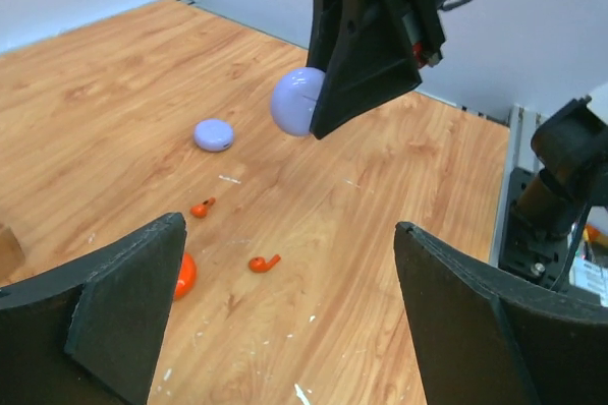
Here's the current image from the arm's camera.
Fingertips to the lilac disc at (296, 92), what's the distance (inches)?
5.5 in away.

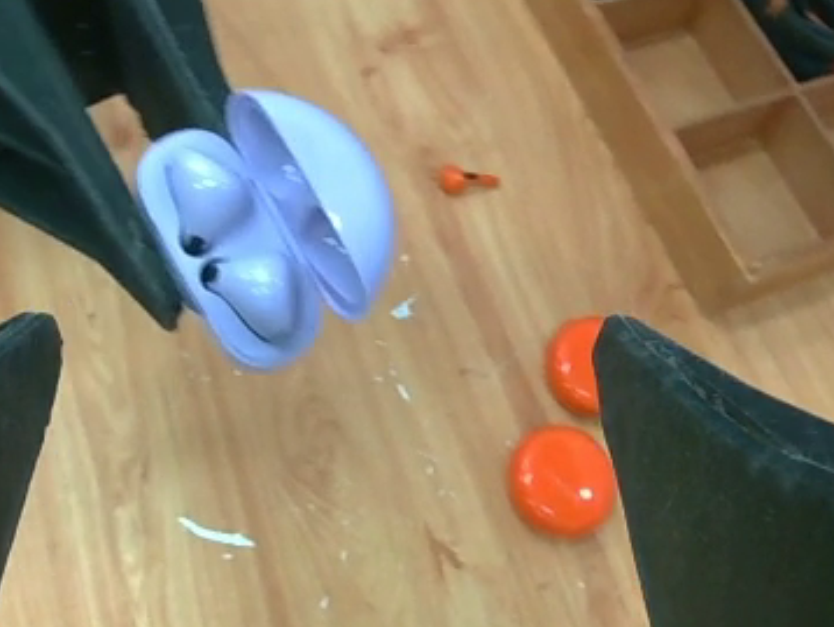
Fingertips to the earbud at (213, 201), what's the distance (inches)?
1.4 in away.

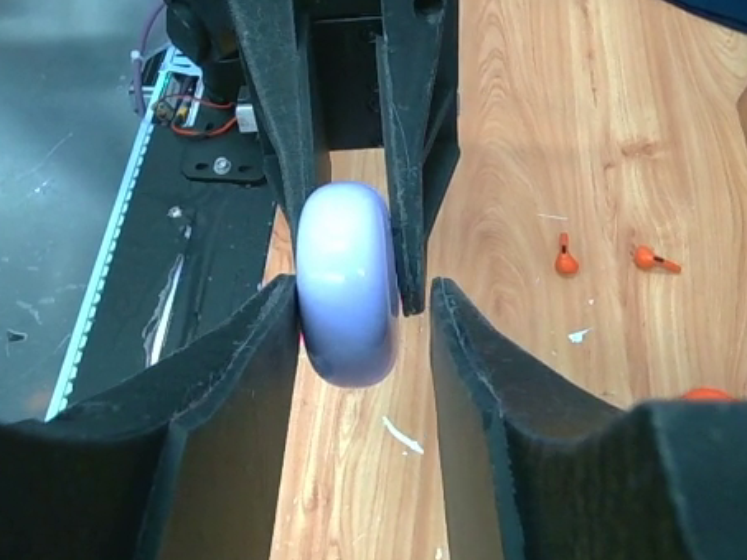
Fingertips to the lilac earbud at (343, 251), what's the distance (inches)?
0.7 in away.

